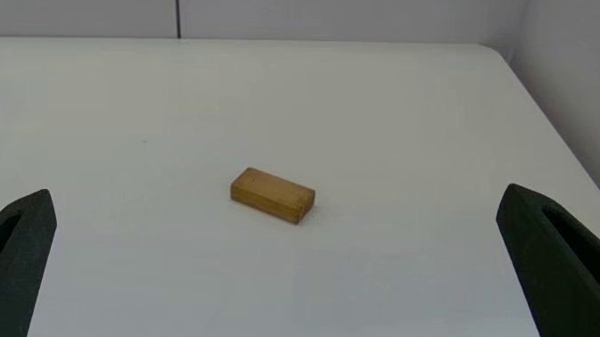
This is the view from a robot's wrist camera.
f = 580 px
1. What is the distance between the point at (192,310) and the rectangular block at (274,194), measured point to point, in millimeters? Digits only.
119
2. What is the distance between the point at (302,26) and the point at (561,48), measured point to point, in millimeters? Digits only.
269
3. What is the distance between the point at (348,259) and the point at (398,267), measured point to point, in millimeters? Digits only.
33
4. What is the distance between the point at (535,241) and the point at (538,210), measured point to point, in millimeters? Digits only.
6
